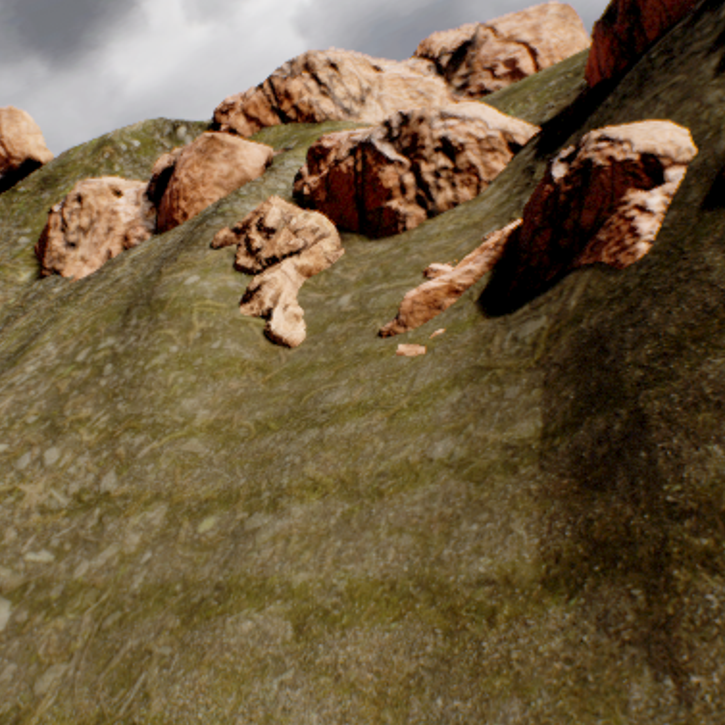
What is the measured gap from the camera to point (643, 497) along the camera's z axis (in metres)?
9.63

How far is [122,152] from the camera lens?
64.2m

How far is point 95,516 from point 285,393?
7107 millimetres

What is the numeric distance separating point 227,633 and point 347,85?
57501mm

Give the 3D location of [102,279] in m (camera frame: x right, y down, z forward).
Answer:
(-16.64, -5.32, 37.23)

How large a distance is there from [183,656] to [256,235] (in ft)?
67.8

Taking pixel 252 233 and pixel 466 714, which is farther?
pixel 252 233

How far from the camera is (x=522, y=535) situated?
36.0 feet

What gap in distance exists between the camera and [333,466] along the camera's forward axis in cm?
1578

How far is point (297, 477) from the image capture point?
16.1 m

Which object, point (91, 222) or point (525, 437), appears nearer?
point (525, 437)

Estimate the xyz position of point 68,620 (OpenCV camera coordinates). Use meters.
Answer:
(-7.45, 6.44, 15.32)

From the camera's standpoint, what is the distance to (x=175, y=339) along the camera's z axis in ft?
82.8

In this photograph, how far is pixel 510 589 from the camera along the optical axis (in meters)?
10.2

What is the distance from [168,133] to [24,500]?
180 feet

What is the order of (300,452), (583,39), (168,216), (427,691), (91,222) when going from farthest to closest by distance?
(583,39) → (91,222) → (168,216) → (300,452) → (427,691)

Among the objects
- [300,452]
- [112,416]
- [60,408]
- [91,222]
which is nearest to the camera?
[300,452]

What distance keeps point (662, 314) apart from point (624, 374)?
55.2 inches

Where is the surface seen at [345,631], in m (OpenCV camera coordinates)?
(-0.38, 4.63, 11.25)

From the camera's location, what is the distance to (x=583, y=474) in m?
10.9

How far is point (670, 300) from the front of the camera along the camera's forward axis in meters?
12.1

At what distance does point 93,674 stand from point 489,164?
2644 cm

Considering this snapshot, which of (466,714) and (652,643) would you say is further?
(466,714)
